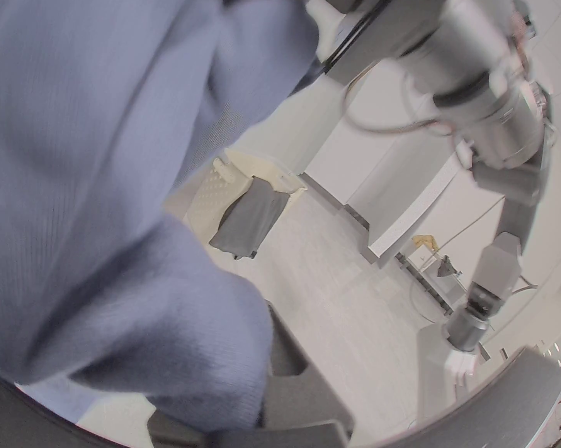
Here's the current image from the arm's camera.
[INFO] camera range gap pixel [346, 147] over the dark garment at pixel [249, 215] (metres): 1.6
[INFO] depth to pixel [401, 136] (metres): 2.0
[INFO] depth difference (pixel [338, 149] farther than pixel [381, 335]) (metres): 1.2
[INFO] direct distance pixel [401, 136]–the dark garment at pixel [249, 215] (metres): 2.3
